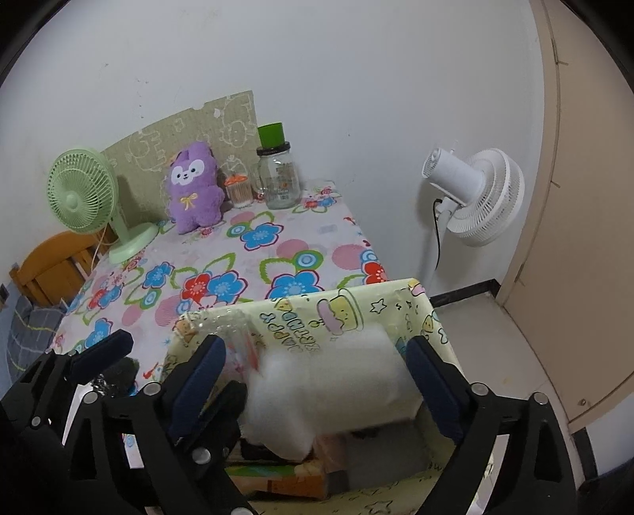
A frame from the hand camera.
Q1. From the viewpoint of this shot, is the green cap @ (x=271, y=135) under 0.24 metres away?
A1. no

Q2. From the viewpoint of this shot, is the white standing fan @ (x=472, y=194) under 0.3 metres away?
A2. no

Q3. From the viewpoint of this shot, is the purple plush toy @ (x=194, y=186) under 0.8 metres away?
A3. yes

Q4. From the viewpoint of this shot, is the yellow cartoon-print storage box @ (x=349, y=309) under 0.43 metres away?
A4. yes

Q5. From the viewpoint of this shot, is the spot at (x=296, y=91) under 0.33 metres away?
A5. no

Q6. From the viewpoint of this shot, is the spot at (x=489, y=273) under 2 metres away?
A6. yes

